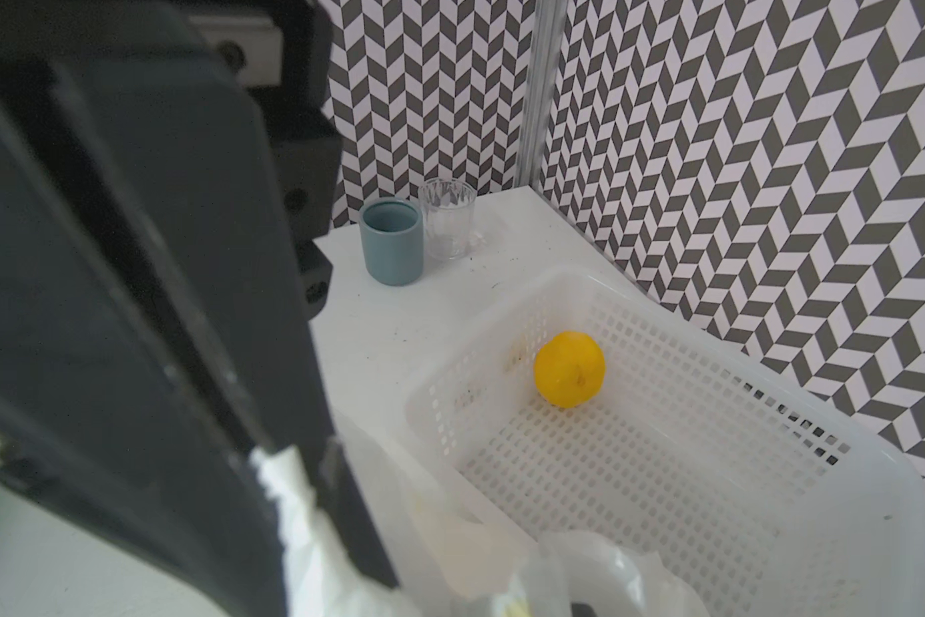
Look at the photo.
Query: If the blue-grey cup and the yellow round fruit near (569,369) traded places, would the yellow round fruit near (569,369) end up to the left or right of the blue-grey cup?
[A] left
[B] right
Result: [A]
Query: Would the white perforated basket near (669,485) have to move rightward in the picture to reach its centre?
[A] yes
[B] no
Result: [B]
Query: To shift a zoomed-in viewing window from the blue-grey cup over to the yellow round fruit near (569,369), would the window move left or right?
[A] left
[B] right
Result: [B]
